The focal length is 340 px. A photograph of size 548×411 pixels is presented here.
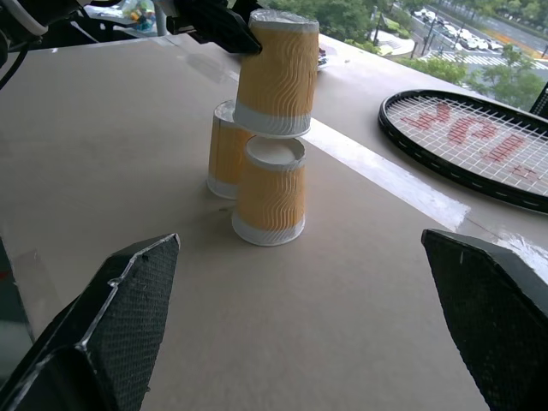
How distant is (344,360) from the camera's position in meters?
0.228

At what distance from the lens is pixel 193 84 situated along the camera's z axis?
56.2 cm

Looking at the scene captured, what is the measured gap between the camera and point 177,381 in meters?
0.212

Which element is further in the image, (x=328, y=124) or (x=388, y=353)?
(x=328, y=124)

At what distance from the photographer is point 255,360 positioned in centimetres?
22.5

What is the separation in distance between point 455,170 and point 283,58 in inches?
10.38

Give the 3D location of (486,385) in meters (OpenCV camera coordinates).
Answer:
(0.046, 0.038, 0.071)

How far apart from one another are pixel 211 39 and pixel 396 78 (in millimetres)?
512

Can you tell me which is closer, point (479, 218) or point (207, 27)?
point (207, 27)

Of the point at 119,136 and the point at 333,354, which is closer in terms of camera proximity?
the point at 333,354

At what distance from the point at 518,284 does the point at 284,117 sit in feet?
0.713

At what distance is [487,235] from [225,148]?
272mm

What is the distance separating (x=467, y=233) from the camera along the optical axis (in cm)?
33.4

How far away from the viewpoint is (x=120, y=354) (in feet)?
0.213

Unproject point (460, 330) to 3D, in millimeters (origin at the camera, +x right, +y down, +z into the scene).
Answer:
(46, 30, 81)

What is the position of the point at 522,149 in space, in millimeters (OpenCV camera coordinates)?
(340, -76, 448)

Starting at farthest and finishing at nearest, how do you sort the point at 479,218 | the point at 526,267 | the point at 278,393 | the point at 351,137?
the point at 351,137, the point at 479,218, the point at 278,393, the point at 526,267

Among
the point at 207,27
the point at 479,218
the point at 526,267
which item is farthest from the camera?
the point at 479,218

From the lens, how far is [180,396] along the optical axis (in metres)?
0.206

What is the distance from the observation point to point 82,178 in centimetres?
35.6

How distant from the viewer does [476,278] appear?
7.5cm

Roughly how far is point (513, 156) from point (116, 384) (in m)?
0.514

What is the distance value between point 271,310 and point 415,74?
0.625 m
